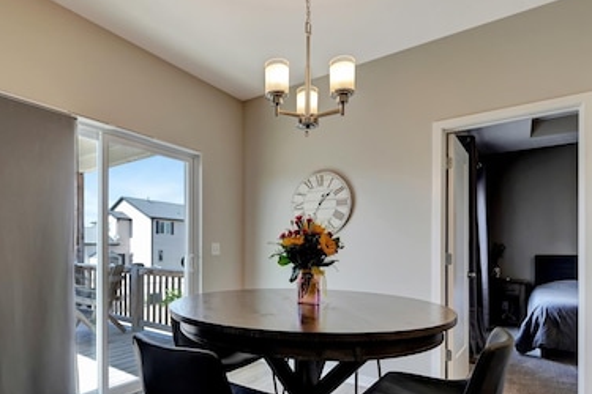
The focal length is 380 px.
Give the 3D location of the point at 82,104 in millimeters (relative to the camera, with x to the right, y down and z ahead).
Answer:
(-1462, -615, 2547)

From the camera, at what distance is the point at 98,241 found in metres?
2.59

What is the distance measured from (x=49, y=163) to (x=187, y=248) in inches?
56.5

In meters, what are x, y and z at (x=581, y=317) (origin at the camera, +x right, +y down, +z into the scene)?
(1.72, 0.76, 2.49)

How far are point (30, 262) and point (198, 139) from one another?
1.81 metres

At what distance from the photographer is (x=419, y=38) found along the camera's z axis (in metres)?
3.13

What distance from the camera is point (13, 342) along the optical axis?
1.95 meters

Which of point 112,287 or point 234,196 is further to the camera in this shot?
point 234,196

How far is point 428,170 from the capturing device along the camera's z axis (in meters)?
3.08

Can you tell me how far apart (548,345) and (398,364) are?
5.99 feet

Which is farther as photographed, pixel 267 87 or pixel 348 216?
pixel 348 216

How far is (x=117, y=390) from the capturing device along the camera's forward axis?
2.61 metres

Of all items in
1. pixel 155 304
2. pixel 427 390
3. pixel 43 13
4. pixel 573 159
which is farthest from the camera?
pixel 573 159

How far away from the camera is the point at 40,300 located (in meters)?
2.13

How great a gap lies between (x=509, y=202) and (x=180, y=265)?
538 cm

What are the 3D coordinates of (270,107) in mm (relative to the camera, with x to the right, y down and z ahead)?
(-287, -853, 3953)

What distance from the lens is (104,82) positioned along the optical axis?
272 cm

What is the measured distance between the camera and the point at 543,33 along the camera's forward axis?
2.82 m

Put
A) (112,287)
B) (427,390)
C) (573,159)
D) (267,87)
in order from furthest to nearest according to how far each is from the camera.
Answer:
(573,159) → (112,287) → (267,87) → (427,390)

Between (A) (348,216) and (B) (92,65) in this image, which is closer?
(B) (92,65)

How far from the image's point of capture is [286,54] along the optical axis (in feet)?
10.7

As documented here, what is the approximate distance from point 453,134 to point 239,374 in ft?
8.79

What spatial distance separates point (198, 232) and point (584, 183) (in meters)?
2.83
